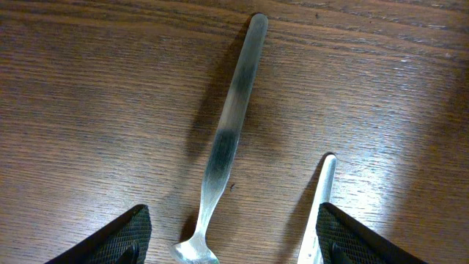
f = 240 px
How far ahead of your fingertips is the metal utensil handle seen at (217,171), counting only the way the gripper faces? Depth-wise, along the approach, the metal utensil handle seen at (217,171) lies in front of the fingers by 1.5 cm.
